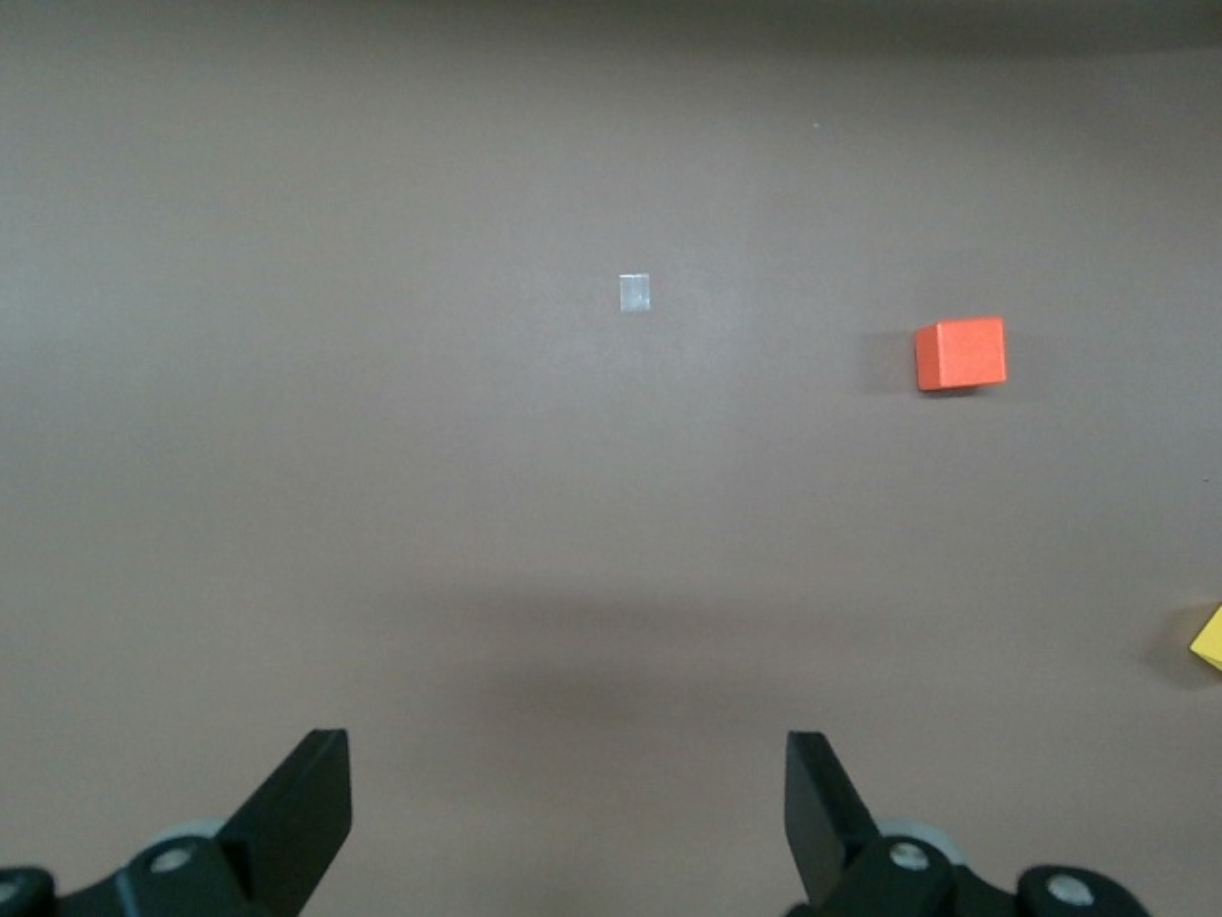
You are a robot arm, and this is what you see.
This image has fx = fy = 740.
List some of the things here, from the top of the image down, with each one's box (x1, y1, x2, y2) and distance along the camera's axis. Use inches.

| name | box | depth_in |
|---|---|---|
| small silver square | [619, 273, 651, 313] | 23.7 |
| orange cube | [915, 317, 1006, 392] | 21.5 |

